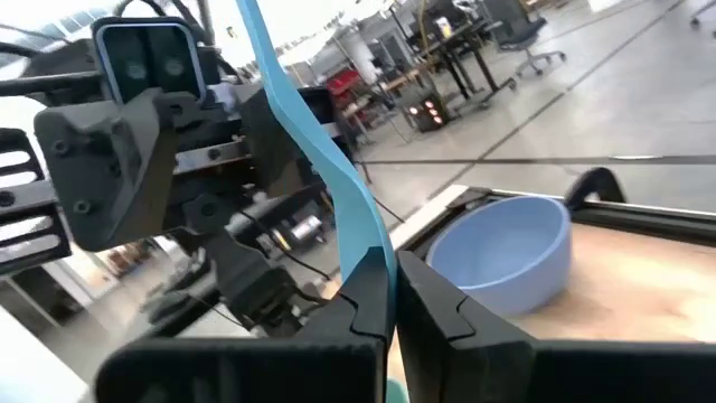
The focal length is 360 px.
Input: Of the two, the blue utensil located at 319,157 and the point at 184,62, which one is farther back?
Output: point at 184,62
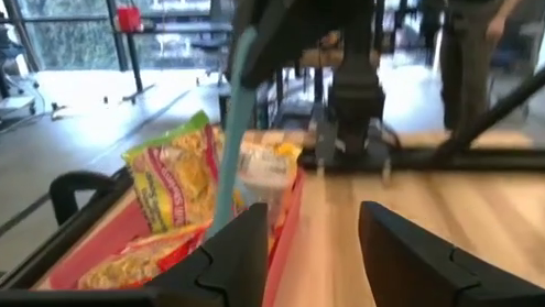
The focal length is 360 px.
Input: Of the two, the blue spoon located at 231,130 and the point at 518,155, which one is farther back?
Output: point at 518,155
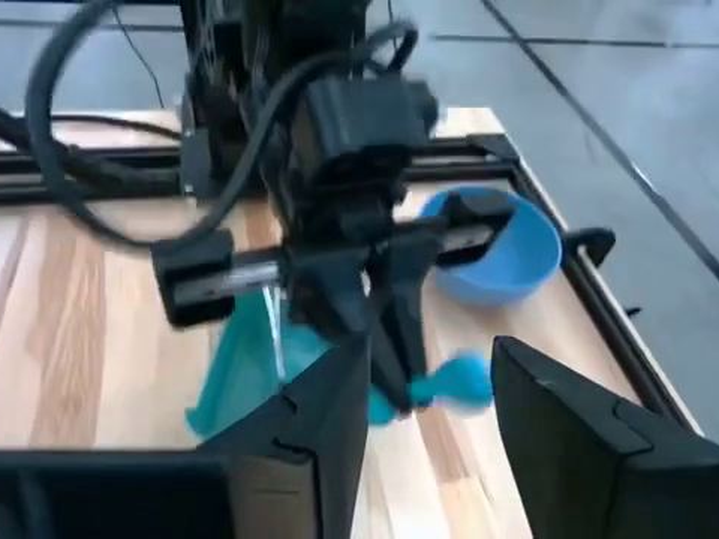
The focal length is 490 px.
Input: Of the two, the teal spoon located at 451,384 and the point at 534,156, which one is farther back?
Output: point at 534,156
